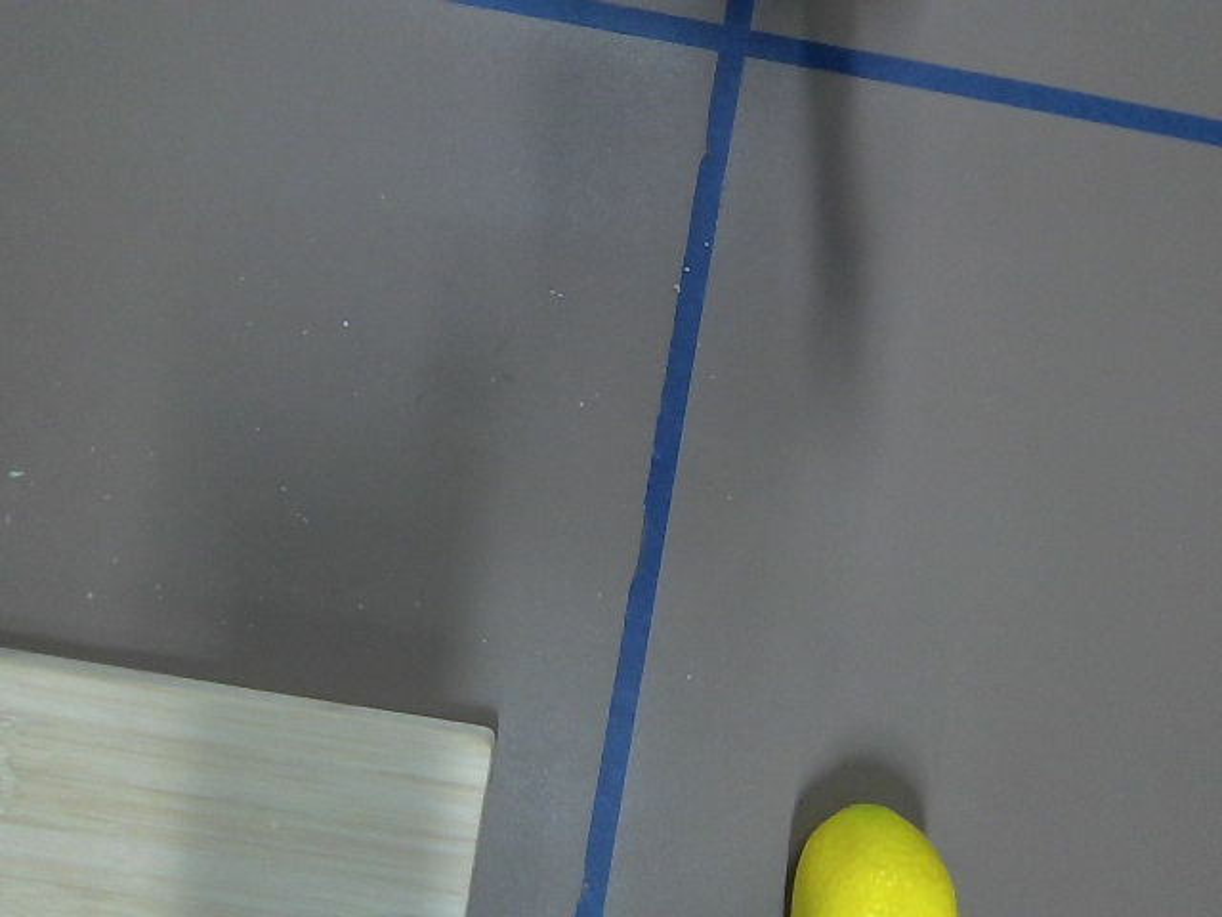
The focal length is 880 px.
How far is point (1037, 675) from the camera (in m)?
0.34
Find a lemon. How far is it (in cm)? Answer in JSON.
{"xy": [867, 864], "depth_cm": 29.5}
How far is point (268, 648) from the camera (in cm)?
32.3
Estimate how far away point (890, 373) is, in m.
0.33
